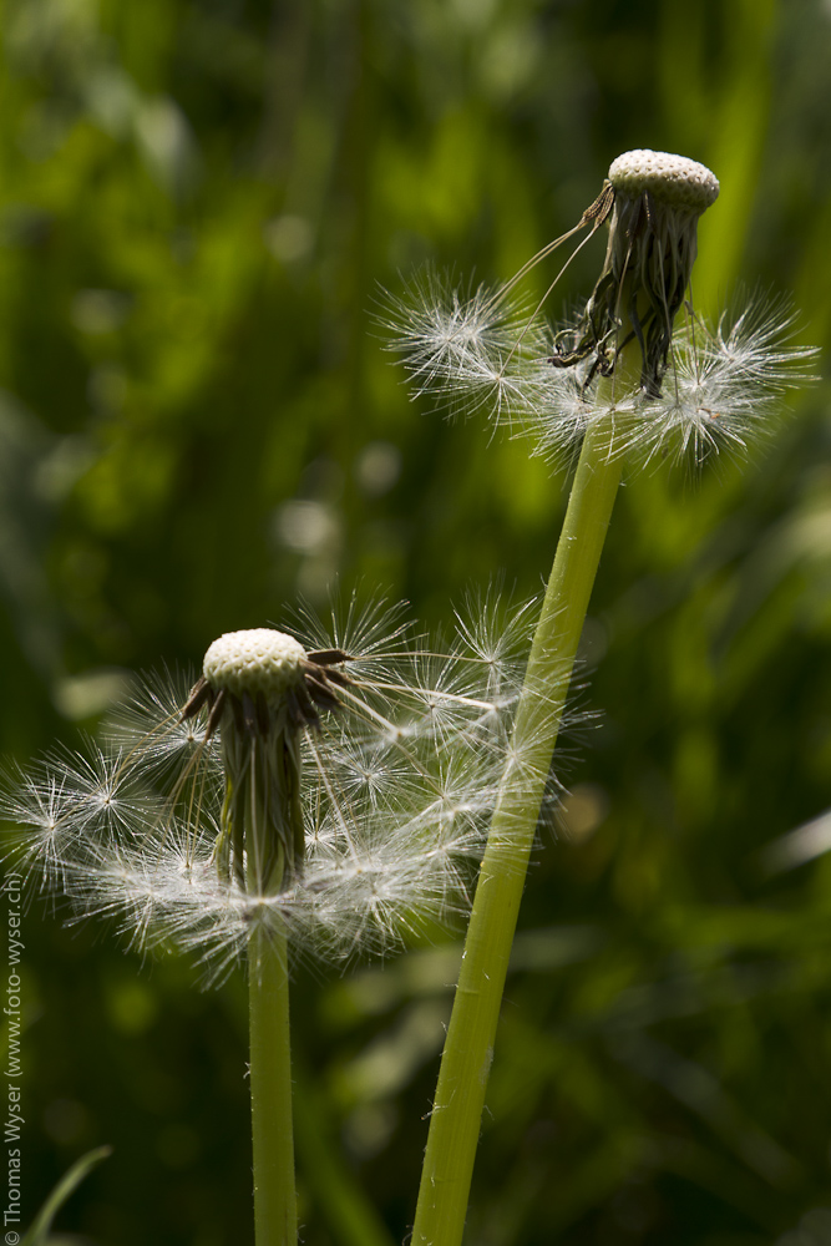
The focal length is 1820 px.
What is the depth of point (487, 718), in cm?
20.9
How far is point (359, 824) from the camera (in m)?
0.211
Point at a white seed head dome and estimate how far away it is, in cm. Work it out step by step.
Position in the image: (664, 178)
Endpoints: (609, 166), (718, 192)
Size in the image = sqrt((718 - 609)^2 + (192 - 166)^2) = 112 px
True size ≈ 1.1 cm
Depth = focal length * true size / size in the image = 1820 * 1.1 / 112 = 17.9 cm
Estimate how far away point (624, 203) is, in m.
0.182
